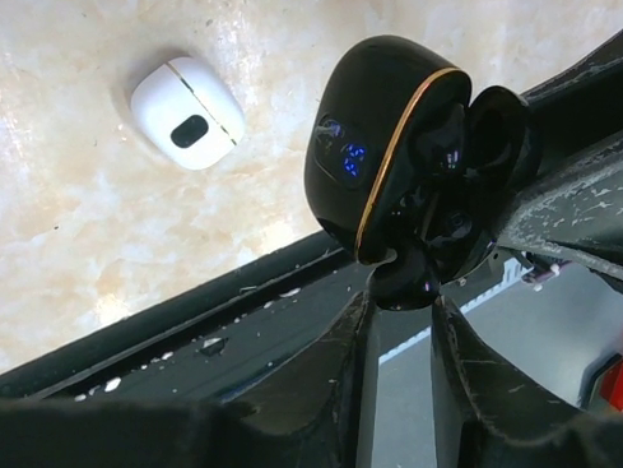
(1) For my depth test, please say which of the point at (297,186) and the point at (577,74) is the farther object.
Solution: the point at (297,186)
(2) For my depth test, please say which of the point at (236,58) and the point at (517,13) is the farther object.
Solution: the point at (517,13)
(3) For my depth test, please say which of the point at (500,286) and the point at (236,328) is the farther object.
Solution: the point at (500,286)
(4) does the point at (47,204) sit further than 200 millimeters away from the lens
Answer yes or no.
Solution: yes
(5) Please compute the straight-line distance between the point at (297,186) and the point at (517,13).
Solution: around 204 millimeters
